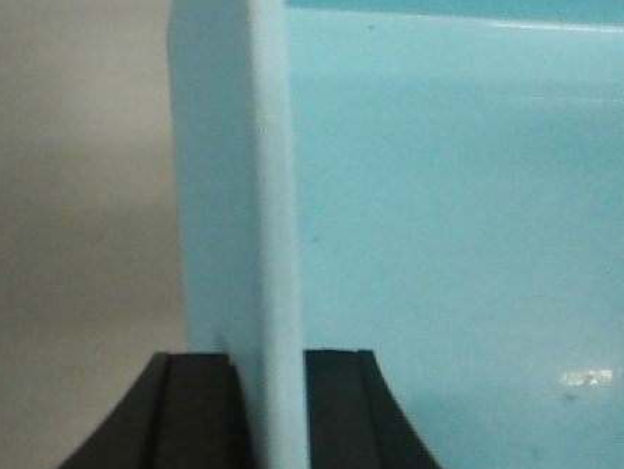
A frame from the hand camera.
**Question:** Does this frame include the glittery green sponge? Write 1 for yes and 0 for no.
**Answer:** 0

